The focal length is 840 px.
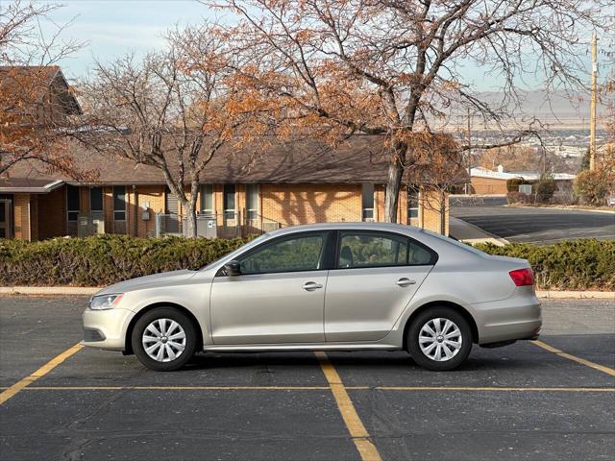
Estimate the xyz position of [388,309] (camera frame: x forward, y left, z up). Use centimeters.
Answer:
(859, -83, -81)

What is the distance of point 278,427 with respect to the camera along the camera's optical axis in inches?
257

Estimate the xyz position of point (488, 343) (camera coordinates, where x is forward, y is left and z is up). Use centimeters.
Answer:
(872, -189, -118)

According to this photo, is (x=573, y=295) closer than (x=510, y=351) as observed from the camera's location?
No

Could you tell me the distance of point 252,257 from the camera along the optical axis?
881 cm

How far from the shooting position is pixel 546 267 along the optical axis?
53.8ft

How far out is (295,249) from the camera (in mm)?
8828

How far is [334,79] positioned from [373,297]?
35.8ft

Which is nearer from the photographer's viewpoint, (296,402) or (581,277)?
(296,402)

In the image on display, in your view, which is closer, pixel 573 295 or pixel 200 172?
pixel 573 295

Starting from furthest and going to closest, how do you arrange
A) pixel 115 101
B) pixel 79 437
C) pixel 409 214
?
pixel 409 214, pixel 115 101, pixel 79 437

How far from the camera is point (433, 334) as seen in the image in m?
8.66

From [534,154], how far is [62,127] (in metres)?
13.9

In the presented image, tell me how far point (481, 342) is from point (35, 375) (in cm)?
464

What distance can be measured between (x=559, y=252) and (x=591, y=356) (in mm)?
6880

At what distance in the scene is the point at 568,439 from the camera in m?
6.24

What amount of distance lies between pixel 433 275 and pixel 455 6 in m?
11.3

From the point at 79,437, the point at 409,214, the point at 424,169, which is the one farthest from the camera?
the point at 409,214

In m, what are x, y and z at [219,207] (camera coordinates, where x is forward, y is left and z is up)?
(34.88, 3.66, 0.94)

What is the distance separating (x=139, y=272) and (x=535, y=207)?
174 feet

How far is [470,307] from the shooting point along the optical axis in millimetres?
8617

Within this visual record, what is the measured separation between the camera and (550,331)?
12.0m

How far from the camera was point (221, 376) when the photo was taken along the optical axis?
336 inches
